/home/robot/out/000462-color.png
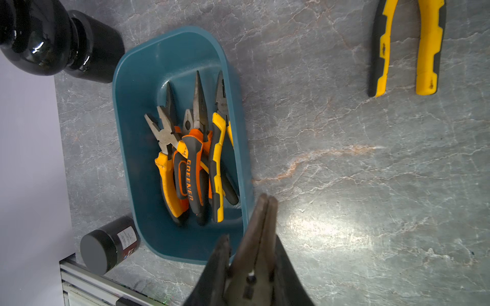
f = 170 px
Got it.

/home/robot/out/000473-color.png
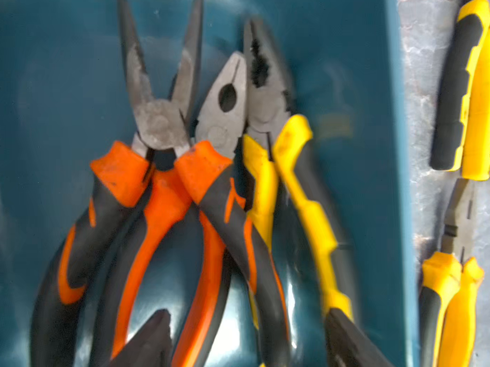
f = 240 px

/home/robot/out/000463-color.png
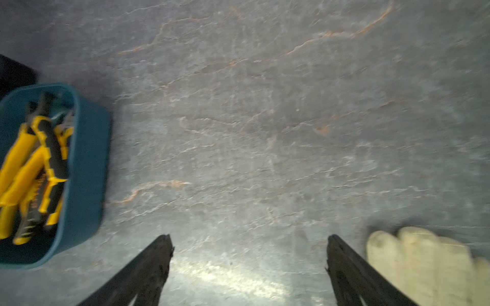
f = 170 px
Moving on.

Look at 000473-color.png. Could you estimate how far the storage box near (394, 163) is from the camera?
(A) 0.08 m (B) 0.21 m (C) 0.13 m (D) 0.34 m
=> A
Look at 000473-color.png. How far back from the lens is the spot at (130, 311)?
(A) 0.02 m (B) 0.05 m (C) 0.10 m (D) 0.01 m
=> C
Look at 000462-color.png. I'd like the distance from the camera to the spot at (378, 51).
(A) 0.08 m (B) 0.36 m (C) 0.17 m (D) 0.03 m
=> C
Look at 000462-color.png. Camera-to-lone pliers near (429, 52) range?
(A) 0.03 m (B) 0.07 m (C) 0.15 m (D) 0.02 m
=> C
